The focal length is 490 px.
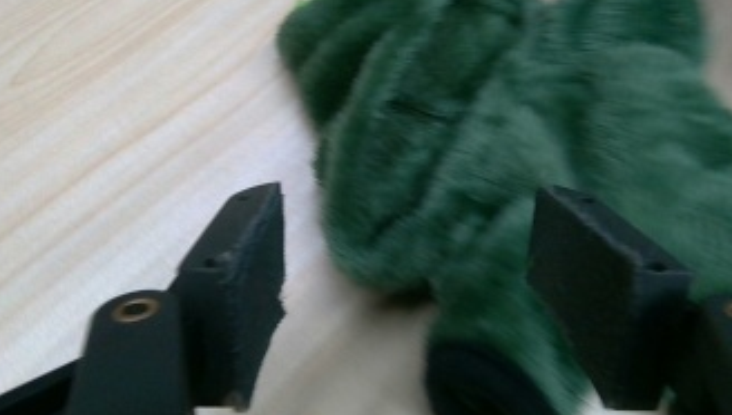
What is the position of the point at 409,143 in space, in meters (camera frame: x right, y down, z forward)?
(0.013, -0.020, 0.150)

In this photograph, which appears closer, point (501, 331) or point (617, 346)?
point (617, 346)

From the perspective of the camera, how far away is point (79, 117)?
0.581 feet

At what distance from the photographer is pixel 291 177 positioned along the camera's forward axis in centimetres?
17.6

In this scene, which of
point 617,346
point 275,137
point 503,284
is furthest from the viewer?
point 275,137

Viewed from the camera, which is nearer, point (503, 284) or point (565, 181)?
point (503, 284)

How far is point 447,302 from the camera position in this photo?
0.449 feet

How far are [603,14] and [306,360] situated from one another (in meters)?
0.149

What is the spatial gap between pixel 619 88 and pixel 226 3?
15.8 cm

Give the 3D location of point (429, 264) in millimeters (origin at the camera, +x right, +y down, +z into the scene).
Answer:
(19, 17, 144)

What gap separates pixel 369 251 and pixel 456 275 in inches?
1.07

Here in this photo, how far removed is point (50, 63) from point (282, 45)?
90 millimetres

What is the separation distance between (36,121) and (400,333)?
15.1cm

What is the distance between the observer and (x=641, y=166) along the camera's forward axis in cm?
14.0

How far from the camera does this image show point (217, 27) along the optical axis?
0.199 m

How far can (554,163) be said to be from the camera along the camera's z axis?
0.139 metres

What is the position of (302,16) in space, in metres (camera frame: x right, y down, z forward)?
(-0.024, -0.072, 0.181)

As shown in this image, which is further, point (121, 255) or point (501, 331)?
point (121, 255)

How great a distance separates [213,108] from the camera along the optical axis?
0.184 metres

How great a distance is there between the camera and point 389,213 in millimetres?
146

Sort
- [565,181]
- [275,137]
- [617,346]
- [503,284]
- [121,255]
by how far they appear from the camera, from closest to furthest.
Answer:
[617,346]
[503,284]
[565,181]
[121,255]
[275,137]

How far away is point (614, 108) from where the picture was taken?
5.70 inches

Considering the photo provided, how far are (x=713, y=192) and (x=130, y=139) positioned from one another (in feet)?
0.622
